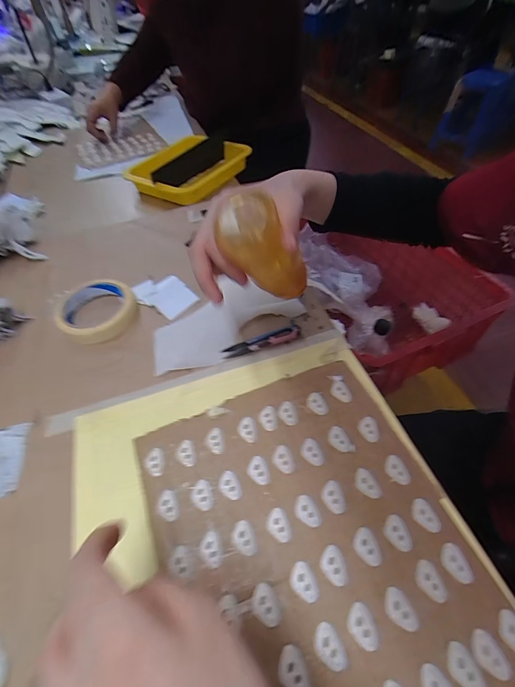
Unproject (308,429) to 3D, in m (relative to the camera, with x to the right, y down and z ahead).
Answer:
(0.051, 0.086, 0.324)

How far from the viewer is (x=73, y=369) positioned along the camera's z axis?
0.380m

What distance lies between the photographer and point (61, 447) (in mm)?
327

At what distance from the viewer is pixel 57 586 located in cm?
25.5

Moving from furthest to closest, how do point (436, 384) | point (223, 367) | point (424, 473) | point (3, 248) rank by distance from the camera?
point (436, 384)
point (3, 248)
point (223, 367)
point (424, 473)

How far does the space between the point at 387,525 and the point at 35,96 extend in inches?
61.20

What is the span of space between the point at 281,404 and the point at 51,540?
236 mm

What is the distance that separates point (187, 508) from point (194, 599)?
0.132 m

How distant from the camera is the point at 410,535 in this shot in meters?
0.265

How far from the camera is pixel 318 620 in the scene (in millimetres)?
235

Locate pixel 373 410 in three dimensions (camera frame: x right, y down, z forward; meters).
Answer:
(0.121, 0.069, 0.337)

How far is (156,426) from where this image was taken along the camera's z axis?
0.333 meters

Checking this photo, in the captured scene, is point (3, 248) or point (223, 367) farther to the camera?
point (3, 248)

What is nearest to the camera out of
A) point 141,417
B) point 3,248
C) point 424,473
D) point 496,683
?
point 496,683

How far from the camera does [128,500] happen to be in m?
0.291

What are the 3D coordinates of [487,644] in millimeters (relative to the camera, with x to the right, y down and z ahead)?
(159, 208, 224)

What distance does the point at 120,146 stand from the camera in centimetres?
87.7

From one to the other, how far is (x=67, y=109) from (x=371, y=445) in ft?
4.354

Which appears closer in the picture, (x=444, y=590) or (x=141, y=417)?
(x=444, y=590)

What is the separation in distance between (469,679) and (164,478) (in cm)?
26.1

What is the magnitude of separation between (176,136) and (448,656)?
1338 millimetres

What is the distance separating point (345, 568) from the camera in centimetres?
25.3

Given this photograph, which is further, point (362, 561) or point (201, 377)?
point (201, 377)
